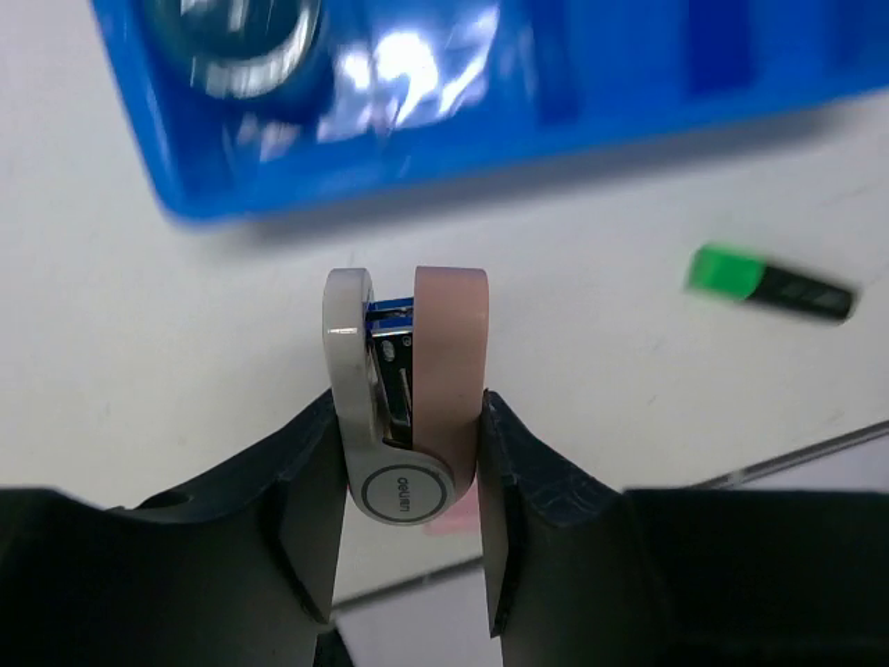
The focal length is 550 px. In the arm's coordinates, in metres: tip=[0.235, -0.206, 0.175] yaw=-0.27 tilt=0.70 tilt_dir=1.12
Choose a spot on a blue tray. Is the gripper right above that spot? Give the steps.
Blue tray: at (452, 86)
Where the gripper would land: (414, 400)
Error right in the image ≈ 0.035 m
Error up in the image ≈ 0.117 m
Image right, in the arm's axes = (cos(yaw), sin(yaw)) = (cos(-0.27), sin(-0.27)) = (0.964, -0.267)
Image up, in the arm's axes = (-sin(yaw), cos(yaw)) = (0.267, 0.964)
Move = error right · image right + error up · image up = 0.035 · (0.964, -0.267) + 0.117 · (0.267, 0.964) = (0.065, 0.103) m
New position = tip + move = (0.235, -0.206) + (0.065, 0.103) = (0.300, -0.103) m
Length of the move = √(0.065² + 0.103²) = 0.122 m
Lined up (within 0.02 m)? 0.122 ≥ 0.02, so no
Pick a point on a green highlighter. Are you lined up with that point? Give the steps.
Green highlighter: at (724, 271)
Where the gripper would land: (414, 400)
Error right in the image ≈ 0.191 m
Error up in the image ≈ 0.023 m
Image right, in the arm's axes = (cos(yaw), sin(yaw)) = (cos(-0.27), sin(-0.27)) = (0.964, -0.267)
Image up, in the arm's axes = (-sin(yaw), cos(yaw)) = (0.267, 0.964)
Move = error right · image right + error up · image up = 0.191 · (0.964, -0.267) + 0.023 · (0.267, 0.964) = (0.190, -0.029) m
New position = tip + move = (0.235, -0.206) + (0.190, -0.029) = (0.425, -0.235) m
Length of the move = √(0.190² + (-0.029)²) = 0.192 m
Lined up (within 0.02 m)? 0.192 ≥ 0.02, so no
